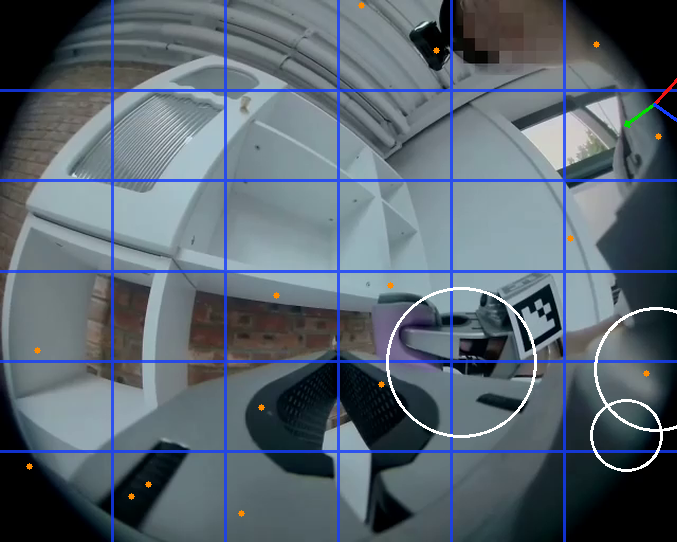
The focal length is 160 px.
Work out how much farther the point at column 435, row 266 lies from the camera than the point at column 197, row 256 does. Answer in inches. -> 27.6 inches
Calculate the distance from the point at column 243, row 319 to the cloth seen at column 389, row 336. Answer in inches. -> 16.4 inches
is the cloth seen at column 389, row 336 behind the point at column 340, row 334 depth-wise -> nope
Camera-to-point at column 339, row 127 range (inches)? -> 19.6 inches
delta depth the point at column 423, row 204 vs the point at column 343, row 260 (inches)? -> 17.5 inches
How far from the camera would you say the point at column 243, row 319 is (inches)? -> 16.6 inches
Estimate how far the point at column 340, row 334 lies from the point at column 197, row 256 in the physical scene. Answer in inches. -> 23.2 inches
